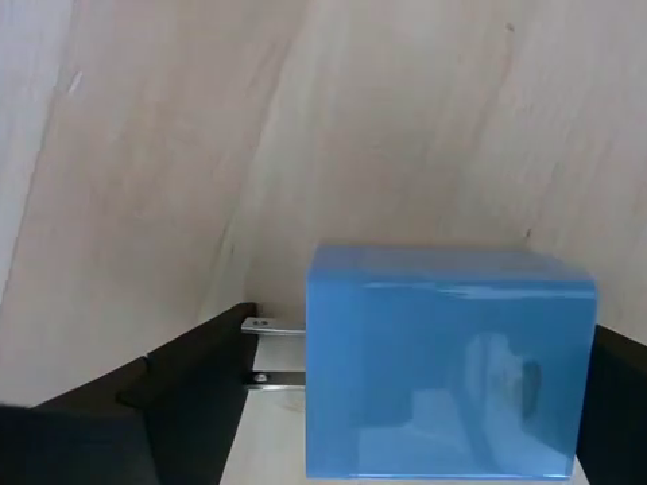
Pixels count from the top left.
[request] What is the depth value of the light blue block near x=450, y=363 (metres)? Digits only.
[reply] 0.073
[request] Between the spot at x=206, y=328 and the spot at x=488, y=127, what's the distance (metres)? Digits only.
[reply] 0.069
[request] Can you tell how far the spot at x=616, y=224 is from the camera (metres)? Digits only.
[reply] 0.086
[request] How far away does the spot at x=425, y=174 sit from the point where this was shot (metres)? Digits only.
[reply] 0.086
